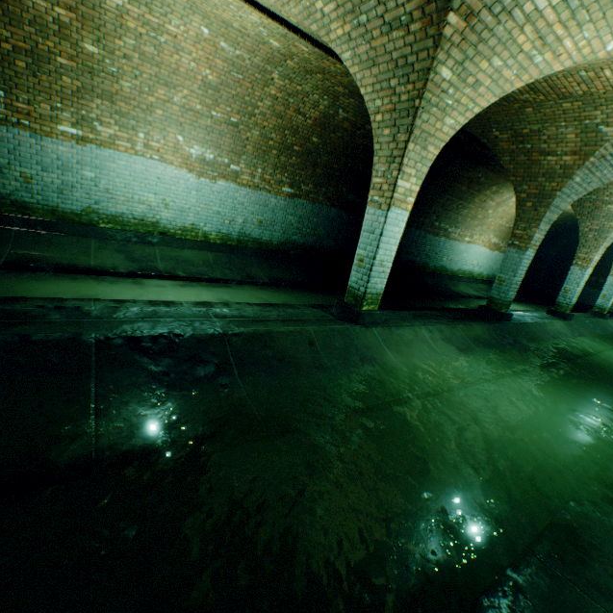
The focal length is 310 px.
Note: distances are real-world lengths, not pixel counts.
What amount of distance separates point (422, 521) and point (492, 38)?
16.2 ft

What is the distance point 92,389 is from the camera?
8.44ft

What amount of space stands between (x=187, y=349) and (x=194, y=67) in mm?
6111

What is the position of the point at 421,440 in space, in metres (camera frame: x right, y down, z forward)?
(1.21, 1.42, 3.27)

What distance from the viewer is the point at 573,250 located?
1856 cm

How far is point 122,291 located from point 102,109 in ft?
12.5

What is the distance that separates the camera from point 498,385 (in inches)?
203

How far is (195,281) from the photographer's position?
698cm

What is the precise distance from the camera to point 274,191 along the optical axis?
871 cm

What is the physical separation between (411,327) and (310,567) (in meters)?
4.34

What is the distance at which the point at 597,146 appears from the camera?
5791mm

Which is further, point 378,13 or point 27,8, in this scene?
point 27,8

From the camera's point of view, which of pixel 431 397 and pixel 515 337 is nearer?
pixel 431 397

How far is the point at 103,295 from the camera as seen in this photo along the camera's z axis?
5.06 metres

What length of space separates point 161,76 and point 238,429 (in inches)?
278

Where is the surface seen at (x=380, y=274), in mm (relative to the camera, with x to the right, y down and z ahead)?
(1193, -514, 4971)

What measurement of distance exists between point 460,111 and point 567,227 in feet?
62.5

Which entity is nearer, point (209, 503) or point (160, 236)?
point (209, 503)

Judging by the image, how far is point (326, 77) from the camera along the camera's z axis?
6421mm

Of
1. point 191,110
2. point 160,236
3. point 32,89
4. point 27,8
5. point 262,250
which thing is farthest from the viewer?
point 262,250

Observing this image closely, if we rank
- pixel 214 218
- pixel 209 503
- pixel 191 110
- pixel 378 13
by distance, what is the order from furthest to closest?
pixel 214 218 > pixel 191 110 > pixel 378 13 > pixel 209 503

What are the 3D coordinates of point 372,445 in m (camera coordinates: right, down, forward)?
(0.65, 1.36, 3.03)

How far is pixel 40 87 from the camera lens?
18.3 feet
